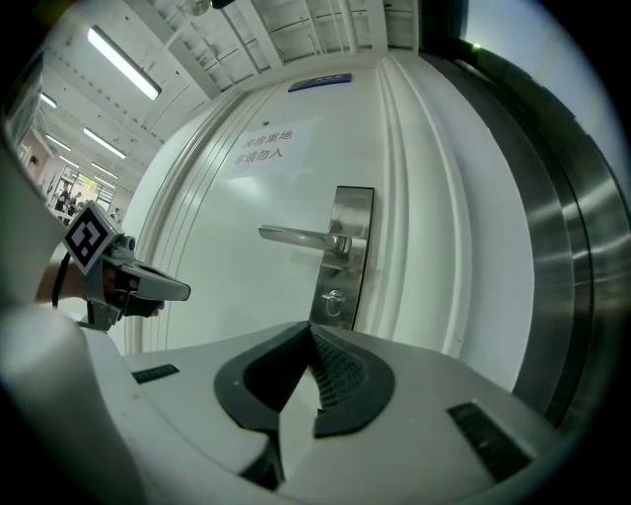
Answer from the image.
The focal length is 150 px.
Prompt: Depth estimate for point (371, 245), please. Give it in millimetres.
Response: 227 mm.

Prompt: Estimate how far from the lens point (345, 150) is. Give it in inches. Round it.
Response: 12 in.

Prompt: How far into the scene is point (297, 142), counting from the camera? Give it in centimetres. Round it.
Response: 35 cm.

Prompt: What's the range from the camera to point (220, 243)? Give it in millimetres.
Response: 323 mm.

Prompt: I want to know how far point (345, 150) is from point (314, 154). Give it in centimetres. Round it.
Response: 8 cm.

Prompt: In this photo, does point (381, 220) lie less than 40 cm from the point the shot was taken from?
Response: Yes.

